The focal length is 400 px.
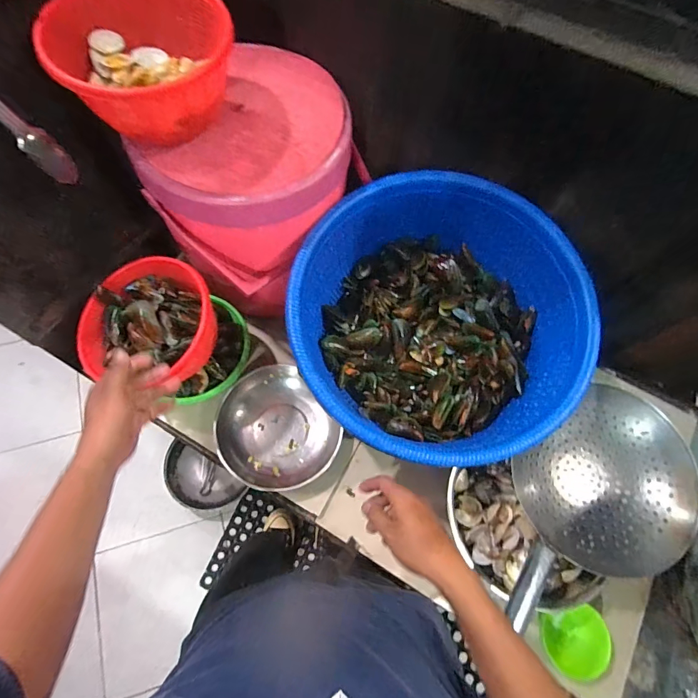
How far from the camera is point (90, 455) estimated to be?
16.37 inches

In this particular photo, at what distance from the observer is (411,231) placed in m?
0.798

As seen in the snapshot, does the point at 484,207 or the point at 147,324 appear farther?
the point at 484,207

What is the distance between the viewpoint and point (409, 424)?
706mm

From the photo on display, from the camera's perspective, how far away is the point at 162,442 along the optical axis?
136.4 centimetres

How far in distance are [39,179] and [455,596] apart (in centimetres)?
83.2

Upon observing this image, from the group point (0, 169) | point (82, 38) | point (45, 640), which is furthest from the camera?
point (0, 169)

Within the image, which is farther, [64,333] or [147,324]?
[64,333]

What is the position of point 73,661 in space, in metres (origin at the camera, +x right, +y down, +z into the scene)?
(-0.778, 0.883, 1.144)

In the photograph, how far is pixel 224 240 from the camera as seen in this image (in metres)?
0.663

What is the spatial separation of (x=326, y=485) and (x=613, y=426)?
55.0 centimetres

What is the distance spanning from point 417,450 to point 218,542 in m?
1.052

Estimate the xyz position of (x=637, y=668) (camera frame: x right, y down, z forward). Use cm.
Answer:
(52.3, 57.8, 73.3)

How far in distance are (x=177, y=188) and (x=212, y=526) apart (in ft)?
3.828

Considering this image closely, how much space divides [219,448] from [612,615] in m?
0.815

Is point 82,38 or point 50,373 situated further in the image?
point 50,373

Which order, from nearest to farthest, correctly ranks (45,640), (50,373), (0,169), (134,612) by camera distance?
(45,640) → (0,169) → (134,612) → (50,373)

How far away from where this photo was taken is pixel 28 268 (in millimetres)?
699

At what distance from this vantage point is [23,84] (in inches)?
21.89

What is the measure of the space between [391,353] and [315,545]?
0.854 m

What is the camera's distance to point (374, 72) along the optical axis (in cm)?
71.3

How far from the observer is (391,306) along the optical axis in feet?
2.635

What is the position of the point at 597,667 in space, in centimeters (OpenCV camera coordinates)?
(42.6, 54.7, 69.5)
